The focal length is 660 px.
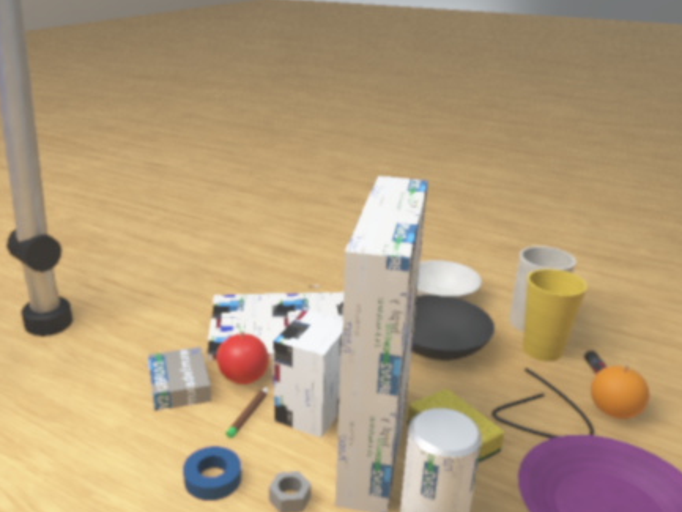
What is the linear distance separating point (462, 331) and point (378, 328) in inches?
16.98

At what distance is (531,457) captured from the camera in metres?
0.735

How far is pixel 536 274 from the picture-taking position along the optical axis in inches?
37.07

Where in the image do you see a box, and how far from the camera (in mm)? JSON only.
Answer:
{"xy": [377, 341], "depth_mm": 587}

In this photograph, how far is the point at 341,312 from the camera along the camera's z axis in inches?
40.10

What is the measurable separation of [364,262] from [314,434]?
0.306 metres

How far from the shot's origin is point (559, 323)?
903 mm

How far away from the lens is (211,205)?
142.1 centimetres

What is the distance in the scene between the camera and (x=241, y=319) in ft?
3.251

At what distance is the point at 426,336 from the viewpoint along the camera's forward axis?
38.46 inches

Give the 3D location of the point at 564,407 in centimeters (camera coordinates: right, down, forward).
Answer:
(28.1, 19.1, 84.9)

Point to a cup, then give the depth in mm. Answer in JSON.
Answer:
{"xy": [550, 312], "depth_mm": 896}

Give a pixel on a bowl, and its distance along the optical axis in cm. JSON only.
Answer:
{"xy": [448, 279], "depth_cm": 111.5}

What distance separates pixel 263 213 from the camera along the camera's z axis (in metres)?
1.390

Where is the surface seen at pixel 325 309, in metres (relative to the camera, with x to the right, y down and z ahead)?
(-0.025, 0.084, 1.025)

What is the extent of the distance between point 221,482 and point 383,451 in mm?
177
